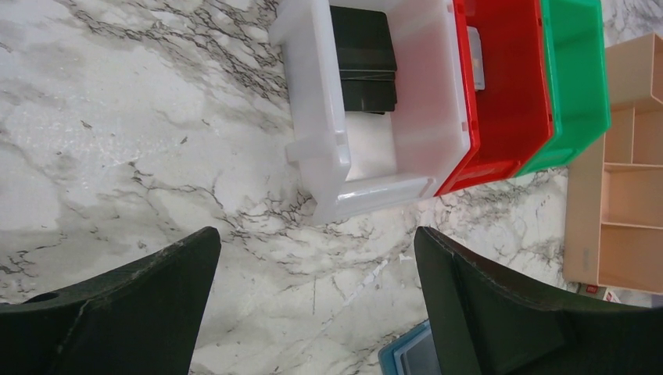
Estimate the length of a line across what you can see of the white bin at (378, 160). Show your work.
Real size ≈ 12.9 cm
Edge pixels: (292, 113), (462, 89)
Size in the image = √((462 - 292)² + (113 - 89)²) = 172 px
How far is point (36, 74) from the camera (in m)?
0.193
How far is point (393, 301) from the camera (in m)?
0.321
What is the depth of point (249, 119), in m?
0.254
